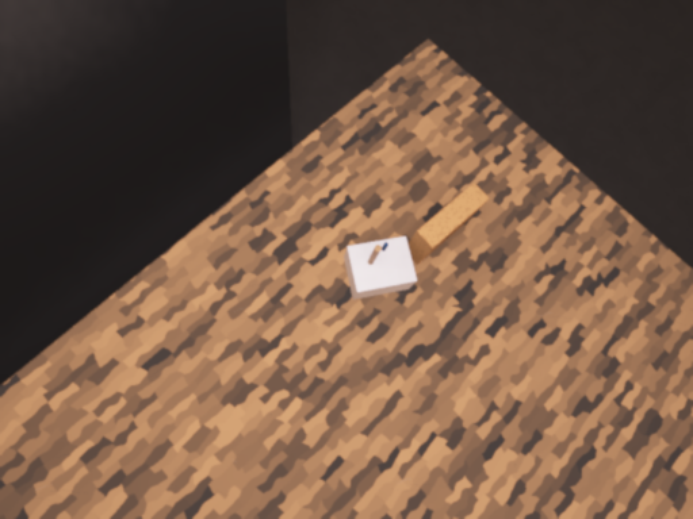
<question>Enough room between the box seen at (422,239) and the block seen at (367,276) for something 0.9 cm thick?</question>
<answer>no</answer>
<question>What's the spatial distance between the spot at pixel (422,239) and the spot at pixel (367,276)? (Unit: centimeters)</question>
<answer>7.3</answer>
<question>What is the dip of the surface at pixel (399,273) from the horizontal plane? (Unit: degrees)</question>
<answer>0</answer>
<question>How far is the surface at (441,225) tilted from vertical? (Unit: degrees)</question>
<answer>90</answer>
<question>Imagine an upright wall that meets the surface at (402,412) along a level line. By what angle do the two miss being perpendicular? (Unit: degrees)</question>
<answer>0</answer>
